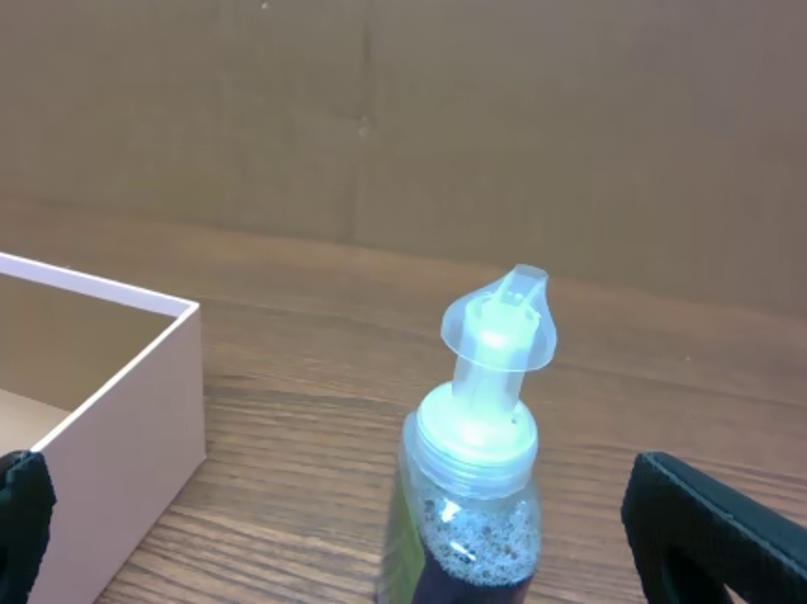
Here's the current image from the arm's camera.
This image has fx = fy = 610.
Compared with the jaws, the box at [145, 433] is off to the left.
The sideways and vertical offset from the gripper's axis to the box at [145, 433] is 8.5 centimeters left and 11.3 centimeters down.
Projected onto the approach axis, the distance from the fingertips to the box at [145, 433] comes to 14.7 centimeters.
